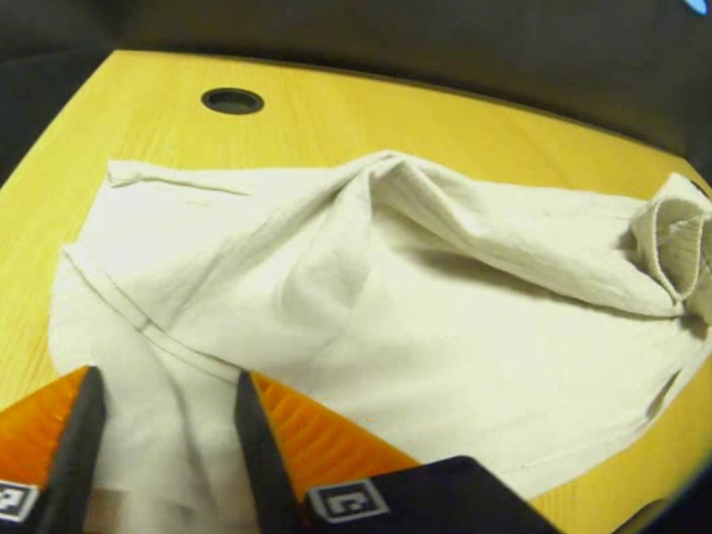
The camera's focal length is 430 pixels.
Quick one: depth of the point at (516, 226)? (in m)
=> 0.232 m from the camera.
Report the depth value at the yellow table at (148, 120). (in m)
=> That's 0.290 m.
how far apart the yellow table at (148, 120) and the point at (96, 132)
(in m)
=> My estimate is 0.047 m.
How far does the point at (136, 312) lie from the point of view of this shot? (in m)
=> It's roughly 0.152 m from the lens.
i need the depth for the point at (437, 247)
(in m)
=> Approximately 0.248 m.
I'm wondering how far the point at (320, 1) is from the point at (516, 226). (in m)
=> ~0.326 m
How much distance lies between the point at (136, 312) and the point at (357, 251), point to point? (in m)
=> Straight line: 0.101 m.
